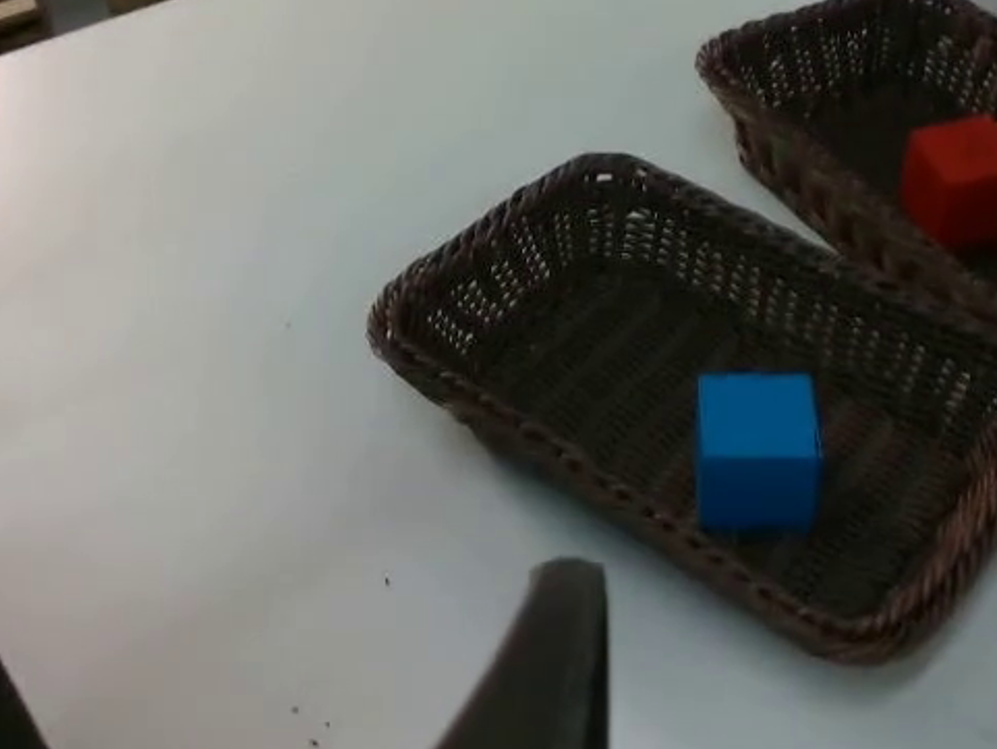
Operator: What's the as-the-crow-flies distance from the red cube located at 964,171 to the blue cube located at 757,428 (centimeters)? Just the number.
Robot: 21.8
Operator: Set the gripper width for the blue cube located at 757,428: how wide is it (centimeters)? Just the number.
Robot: 5.1
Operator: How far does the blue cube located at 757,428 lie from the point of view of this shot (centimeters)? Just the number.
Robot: 54.1
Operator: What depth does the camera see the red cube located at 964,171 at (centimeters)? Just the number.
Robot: 66.9
